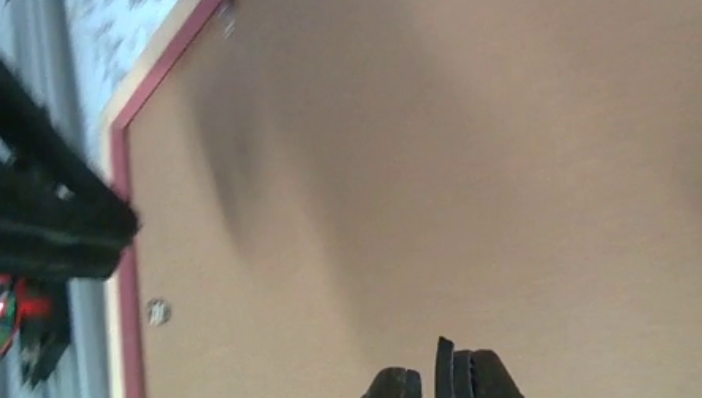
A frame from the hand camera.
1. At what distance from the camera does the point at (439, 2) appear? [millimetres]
179 mm
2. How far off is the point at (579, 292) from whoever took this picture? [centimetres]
13.8 cm
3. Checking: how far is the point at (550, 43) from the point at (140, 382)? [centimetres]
24.8 cm
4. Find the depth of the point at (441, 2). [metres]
0.179 m
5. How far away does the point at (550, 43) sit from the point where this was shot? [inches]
5.9 in
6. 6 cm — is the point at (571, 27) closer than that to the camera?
No
